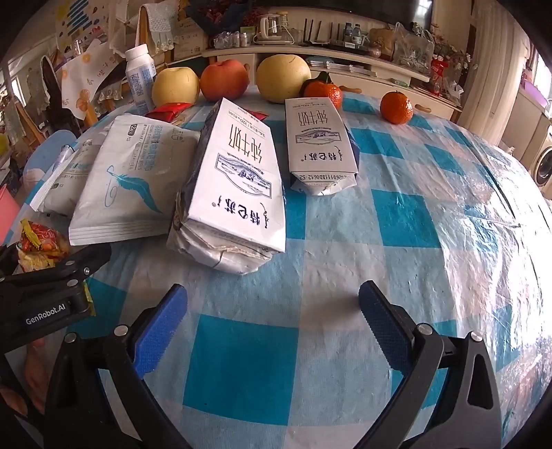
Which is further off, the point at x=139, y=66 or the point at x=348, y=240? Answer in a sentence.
The point at x=139, y=66 is the more distant one.

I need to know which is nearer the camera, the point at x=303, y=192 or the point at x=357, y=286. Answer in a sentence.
That's the point at x=357, y=286.

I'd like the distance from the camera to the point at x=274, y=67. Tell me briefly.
229 millimeters.

